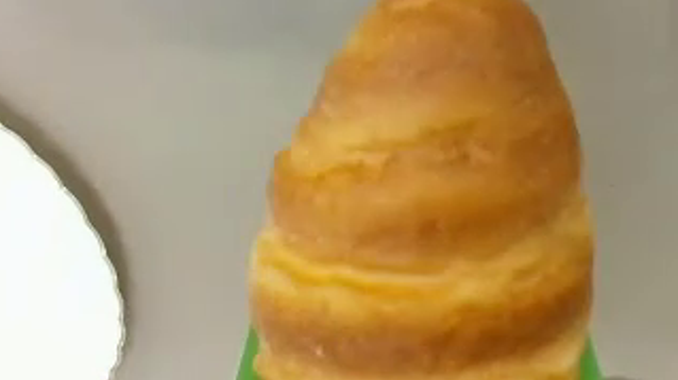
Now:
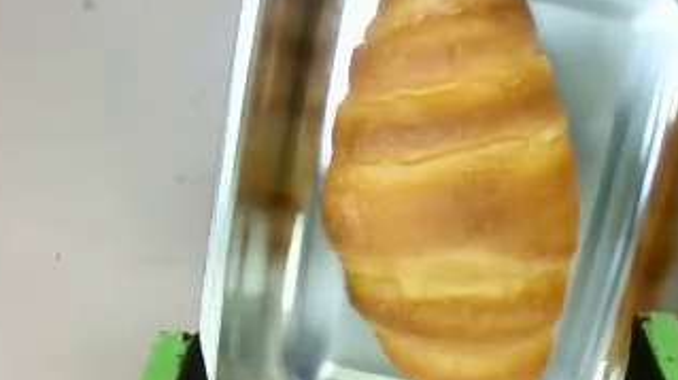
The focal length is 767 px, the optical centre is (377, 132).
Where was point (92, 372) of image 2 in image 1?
out of view
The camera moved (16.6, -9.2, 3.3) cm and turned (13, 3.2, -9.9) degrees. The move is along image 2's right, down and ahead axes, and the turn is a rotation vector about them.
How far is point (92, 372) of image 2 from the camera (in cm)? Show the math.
In image 1: out of view, so can't triangulate
Depth by eye ≈ 25.4 cm
